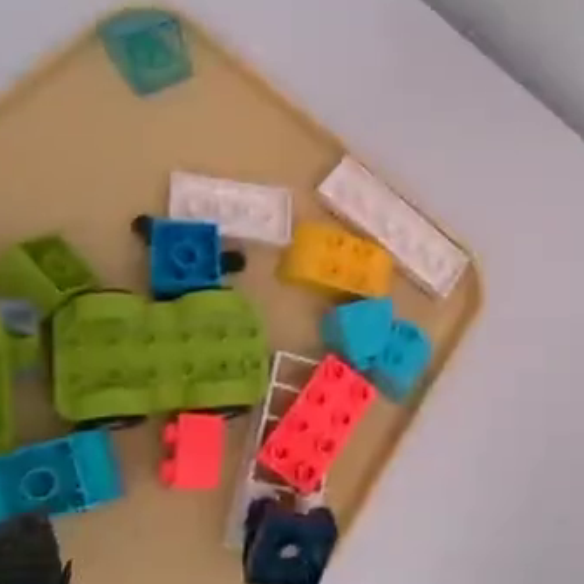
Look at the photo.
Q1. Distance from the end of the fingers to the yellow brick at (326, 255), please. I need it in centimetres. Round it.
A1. 28 centimetres

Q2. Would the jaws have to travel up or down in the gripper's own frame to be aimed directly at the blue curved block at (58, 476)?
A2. down

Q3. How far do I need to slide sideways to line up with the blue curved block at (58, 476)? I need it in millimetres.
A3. 141 millimetres to the left

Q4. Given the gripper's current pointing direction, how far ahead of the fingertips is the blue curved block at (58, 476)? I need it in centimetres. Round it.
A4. 15 centimetres

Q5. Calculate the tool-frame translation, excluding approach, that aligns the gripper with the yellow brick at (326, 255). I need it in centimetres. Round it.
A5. 3 centimetres to the left, 7 centimetres down

